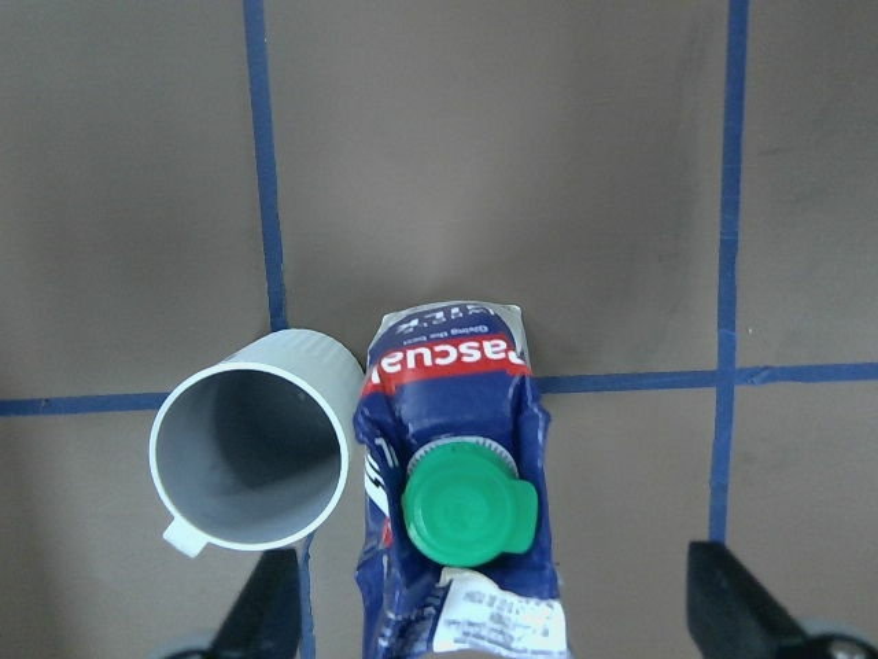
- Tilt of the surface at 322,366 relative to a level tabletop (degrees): 87
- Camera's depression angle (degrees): 79
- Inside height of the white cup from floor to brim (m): 0.096
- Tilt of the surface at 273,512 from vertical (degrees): 1
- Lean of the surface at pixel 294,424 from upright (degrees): 87
